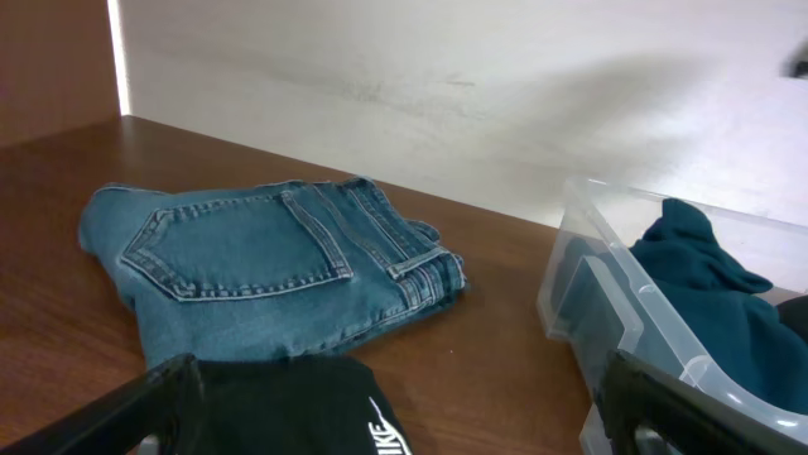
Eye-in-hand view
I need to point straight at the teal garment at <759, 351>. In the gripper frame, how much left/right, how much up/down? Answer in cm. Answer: right by 23.5 cm and down by 12.0 cm
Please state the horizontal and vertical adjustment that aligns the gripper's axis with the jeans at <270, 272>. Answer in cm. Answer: left by 10.2 cm and down by 9.5 cm
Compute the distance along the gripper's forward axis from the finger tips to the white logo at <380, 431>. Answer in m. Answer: about 0.085 m
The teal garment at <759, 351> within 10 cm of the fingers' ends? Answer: no
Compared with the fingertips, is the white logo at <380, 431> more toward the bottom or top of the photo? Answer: bottom
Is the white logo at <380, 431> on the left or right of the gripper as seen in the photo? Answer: left
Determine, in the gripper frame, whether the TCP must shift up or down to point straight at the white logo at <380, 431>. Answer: down
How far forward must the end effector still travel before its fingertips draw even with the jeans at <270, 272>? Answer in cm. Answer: about 19.3 cm
